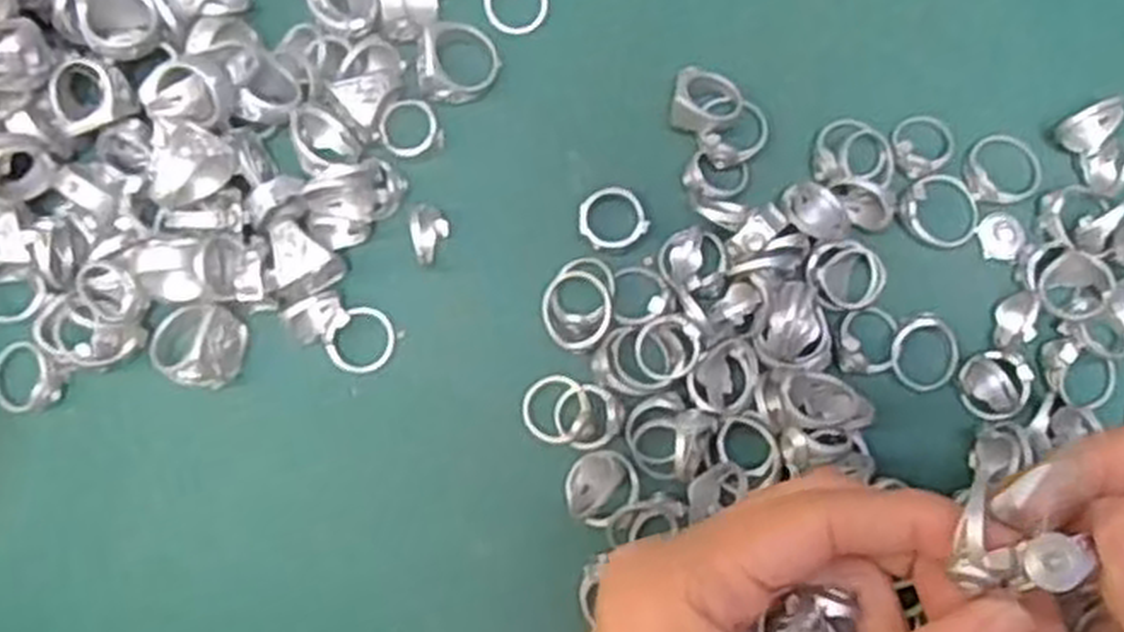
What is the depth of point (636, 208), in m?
0.340
